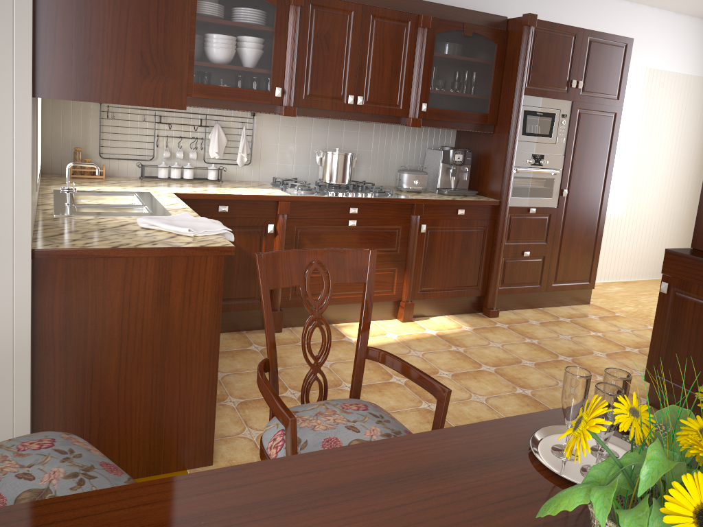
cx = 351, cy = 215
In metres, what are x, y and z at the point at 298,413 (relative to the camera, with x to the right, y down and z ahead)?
(-0.12, 0.47, 1.42)

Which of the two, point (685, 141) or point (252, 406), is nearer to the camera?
point (252, 406)

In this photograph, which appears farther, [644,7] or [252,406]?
[644,7]

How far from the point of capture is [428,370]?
3.21m

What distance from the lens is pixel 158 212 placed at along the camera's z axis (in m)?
2.53

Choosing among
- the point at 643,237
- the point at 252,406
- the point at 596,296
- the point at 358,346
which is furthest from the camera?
the point at 643,237

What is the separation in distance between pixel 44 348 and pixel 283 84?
2.04 meters

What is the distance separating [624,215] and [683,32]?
1717mm

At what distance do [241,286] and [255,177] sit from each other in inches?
32.8

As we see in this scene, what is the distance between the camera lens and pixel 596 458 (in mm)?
959

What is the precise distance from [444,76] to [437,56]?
0.45 ft

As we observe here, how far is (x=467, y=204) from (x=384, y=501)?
128 inches

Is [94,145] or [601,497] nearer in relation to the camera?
[601,497]

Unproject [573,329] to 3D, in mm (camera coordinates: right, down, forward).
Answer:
(1504, 773, 4111)

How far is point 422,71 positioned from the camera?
3812mm

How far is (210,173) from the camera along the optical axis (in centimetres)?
371

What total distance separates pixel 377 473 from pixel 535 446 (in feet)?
0.96

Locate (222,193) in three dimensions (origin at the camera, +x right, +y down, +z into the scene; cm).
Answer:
(-69, -11, 326)

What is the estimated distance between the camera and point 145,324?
199 cm

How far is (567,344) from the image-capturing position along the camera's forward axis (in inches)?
149

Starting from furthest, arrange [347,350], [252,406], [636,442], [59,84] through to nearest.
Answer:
1. [347,350]
2. [252,406]
3. [59,84]
4. [636,442]

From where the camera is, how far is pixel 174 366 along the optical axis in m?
2.06

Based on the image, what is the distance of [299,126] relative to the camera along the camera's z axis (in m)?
4.03
